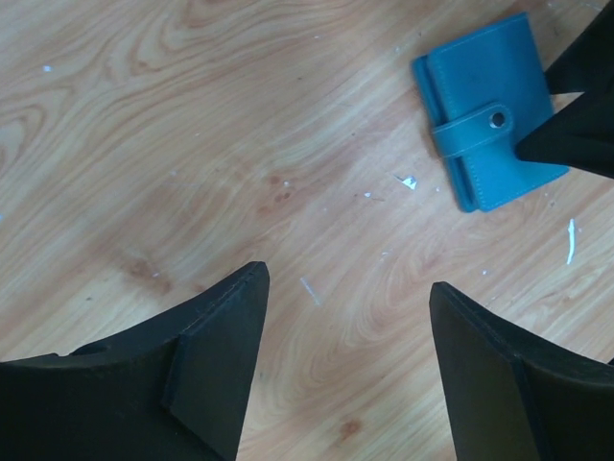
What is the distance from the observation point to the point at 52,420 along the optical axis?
0.052 m

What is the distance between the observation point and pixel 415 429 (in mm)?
292

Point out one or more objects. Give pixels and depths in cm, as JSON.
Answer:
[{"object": "table", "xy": [122, 143], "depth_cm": 23.3}]

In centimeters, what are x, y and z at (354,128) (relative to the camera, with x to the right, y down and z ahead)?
(2.9, -6.2, 25.0)

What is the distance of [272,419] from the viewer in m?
0.273

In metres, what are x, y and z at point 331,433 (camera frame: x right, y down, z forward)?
(0.017, 0.139, 0.281)

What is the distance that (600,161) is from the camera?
210 mm

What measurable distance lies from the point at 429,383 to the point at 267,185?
179 millimetres

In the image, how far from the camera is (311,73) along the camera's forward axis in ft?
0.790

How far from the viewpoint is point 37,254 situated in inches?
9.27

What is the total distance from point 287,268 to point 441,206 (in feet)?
0.356

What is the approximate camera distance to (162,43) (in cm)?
22.8

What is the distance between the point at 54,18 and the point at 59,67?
2.3 cm

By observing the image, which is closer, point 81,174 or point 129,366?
point 129,366

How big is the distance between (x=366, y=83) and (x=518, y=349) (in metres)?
0.201

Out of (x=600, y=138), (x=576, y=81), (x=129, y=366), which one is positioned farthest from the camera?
(x=576, y=81)

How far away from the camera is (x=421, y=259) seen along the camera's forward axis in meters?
0.270

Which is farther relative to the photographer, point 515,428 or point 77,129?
point 77,129
